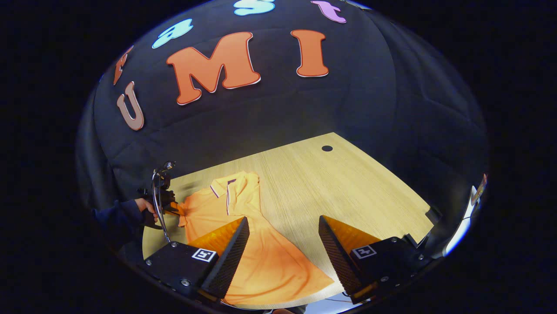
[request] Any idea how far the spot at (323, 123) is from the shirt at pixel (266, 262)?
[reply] Straight line: 70.6 cm.
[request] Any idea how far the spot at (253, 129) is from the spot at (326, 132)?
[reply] Straight line: 39.2 cm.
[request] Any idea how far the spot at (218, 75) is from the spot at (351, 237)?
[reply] Straight line: 61.0 cm.
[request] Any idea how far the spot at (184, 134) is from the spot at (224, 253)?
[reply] Straight line: 64.1 cm.
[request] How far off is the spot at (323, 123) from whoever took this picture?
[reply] Roughly 67.9 cm.
